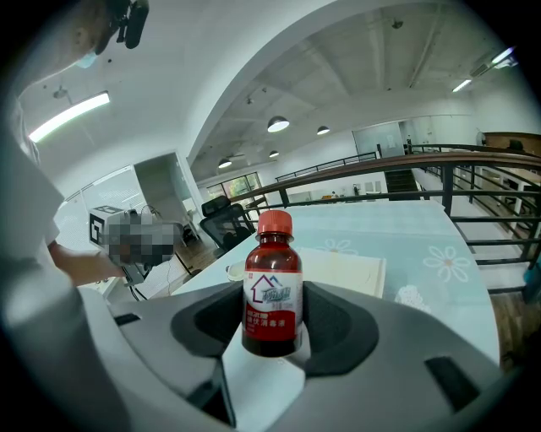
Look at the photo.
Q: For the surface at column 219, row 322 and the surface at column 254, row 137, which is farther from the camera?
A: Measured from the camera, the farther of the surface at column 219, row 322 and the surface at column 254, row 137 is the surface at column 254, row 137.
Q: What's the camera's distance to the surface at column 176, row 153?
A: Measured from the camera, the surface at column 176, row 153 is 2080 millimeters away.
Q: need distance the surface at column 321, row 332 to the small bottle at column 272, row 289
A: The Euclidean distance from the surface at column 321, row 332 to the small bottle at column 272, row 289 measures 49 millimeters.
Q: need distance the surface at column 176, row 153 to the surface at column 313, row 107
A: The direct distance between the surface at column 176, row 153 and the surface at column 313, row 107 works out to 5139 millimeters.
